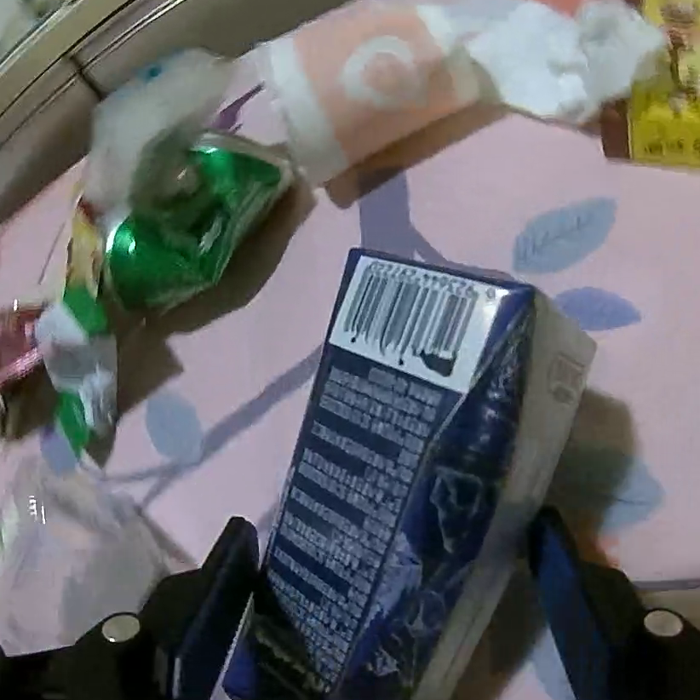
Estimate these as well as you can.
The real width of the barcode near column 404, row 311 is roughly 1.7 cm.
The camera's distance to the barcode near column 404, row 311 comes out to 9.7 cm.
